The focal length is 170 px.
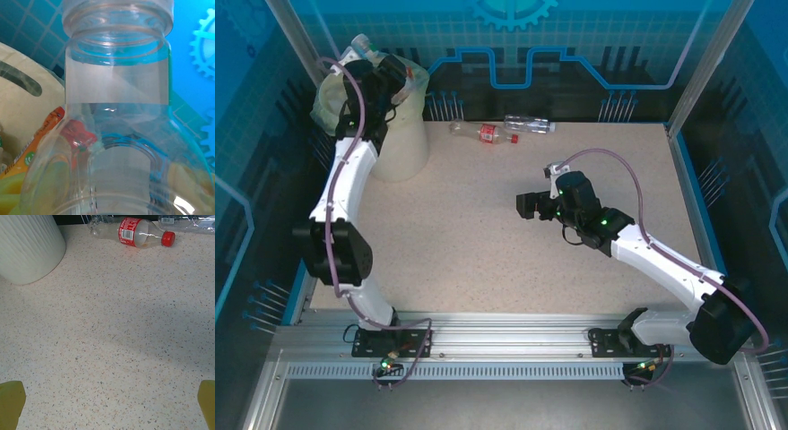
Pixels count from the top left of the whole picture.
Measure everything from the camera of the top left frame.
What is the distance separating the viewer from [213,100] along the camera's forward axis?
0.991 feet

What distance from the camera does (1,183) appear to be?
0.07 metres

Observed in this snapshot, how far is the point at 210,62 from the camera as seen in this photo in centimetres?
27.1

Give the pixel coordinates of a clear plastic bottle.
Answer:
[119, 134]

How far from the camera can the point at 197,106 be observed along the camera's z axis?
0.31 m

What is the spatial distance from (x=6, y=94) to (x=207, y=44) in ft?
1.10

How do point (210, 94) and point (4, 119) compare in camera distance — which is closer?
point (210, 94)

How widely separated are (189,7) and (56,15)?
0.20 metres

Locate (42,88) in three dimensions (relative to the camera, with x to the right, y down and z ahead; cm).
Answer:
(-10.5, -3.1, 28.6)

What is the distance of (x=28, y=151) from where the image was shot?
0.19 metres

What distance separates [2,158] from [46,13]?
0.802 ft

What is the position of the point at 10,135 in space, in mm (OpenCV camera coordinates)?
(-183, 52, 334)

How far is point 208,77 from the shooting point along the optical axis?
0.28 meters

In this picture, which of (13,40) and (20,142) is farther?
(20,142)

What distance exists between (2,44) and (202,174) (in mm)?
282

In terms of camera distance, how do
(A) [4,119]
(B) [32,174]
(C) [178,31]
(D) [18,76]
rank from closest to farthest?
(B) [32,174]
(C) [178,31]
(D) [18,76]
(A) [4,119]

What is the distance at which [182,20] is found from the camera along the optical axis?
0.818ft

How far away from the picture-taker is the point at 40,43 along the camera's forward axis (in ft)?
0.99
